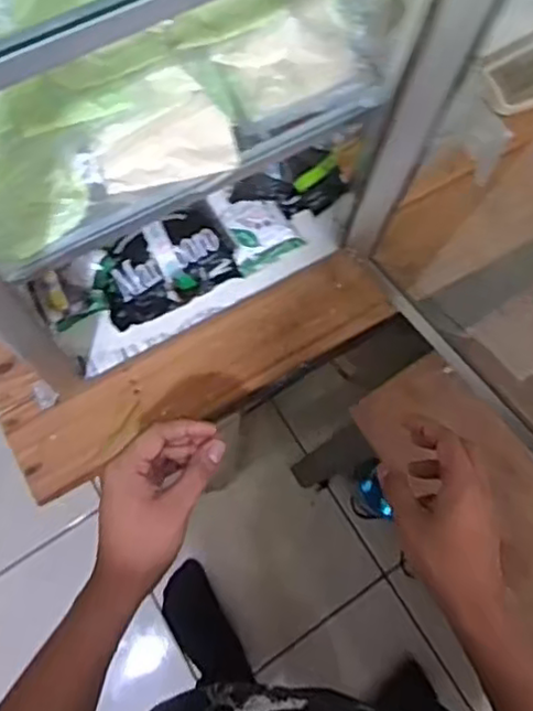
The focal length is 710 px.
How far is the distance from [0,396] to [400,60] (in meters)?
0.496

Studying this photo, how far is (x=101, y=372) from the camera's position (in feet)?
2.249

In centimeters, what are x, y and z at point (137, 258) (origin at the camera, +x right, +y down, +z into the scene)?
(-12.1, -9.3, 64.2)

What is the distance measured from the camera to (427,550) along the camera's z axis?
57.5 cm

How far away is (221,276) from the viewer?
0.691m

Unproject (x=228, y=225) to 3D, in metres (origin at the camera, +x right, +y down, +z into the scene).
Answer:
(-0.039, -0.134, 0.696)

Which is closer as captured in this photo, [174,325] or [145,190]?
[145,190]

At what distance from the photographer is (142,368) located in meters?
0.740

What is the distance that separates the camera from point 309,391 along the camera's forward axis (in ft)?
5.103

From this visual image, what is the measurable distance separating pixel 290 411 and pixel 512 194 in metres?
0.848

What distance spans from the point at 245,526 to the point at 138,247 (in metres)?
1.502

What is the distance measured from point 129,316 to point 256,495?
143.3cm

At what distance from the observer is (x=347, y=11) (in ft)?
1.702

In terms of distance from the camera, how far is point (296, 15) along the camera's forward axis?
50.3cm

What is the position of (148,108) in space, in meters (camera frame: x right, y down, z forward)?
(-0.087, -0.181, 0.487)

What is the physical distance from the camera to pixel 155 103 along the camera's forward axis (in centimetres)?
48.8

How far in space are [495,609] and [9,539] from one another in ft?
3.798

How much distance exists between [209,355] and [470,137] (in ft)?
1.193

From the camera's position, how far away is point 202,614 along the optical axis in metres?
1.425
